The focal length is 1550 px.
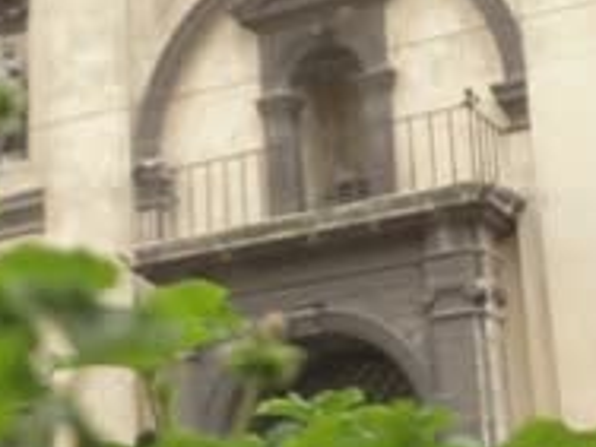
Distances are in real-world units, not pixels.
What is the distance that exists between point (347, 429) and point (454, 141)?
862cm

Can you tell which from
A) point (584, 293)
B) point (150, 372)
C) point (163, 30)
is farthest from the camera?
point (163, 30)

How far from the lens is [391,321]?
9.58m

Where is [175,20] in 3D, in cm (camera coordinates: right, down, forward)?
(-87, -145, 1104)

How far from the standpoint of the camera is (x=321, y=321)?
977 cm

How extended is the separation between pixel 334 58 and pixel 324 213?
146cm

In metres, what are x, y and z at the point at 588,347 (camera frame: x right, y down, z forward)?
(1.65, 0.71, 9.33)

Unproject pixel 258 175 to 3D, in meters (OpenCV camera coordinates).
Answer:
(-0.27, -0.32, 10.51)

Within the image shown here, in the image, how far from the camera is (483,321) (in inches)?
368

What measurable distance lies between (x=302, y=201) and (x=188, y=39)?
4.98 feet

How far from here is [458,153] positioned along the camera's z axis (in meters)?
9.94

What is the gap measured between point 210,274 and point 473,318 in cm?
172

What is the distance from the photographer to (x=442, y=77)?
33.4 feet

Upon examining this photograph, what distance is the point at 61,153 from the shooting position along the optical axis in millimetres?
11011

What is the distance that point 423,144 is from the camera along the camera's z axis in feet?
33.1

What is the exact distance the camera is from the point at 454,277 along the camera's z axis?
9351 millimetres

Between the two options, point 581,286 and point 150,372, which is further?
point 581,286

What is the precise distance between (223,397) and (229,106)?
88.3 inches

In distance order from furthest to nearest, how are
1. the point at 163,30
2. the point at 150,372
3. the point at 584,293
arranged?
the point at 163,30 > the point at 584,293 > the point at 150,372

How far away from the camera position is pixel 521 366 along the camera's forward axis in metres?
9.58

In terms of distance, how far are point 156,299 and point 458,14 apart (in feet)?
29.9
